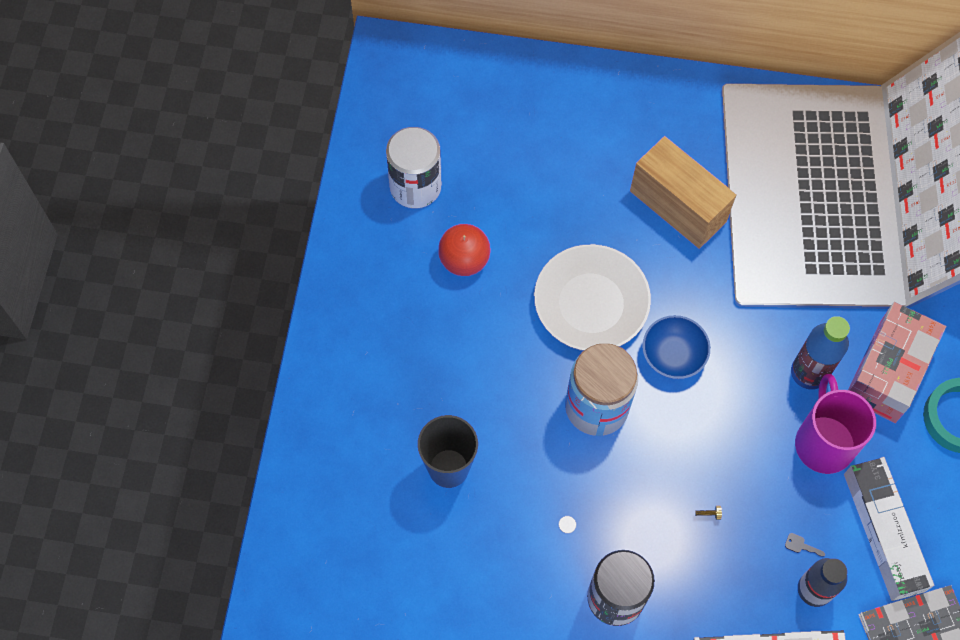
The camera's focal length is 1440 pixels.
Of the two, the spot at pixel [918, 280] and the spot at pixel [139, 474], the farther is the spot at pixel [139, 474].
Looking through the camera, the box at [888, 529] is about 1.84 m away.
The direct distance between the block at [682, 192] and the spot at pixel [938, 66] works out to 0.41 m.
The range from the camera to the spot at pixel [876, 275] is 2.01 m.
The bowl at [676, 347] appears at a camera distance of 1.97 m.
Measured point to point, the box at [888, 529] and the bowl at [676, 347] are 0.37 m apart.
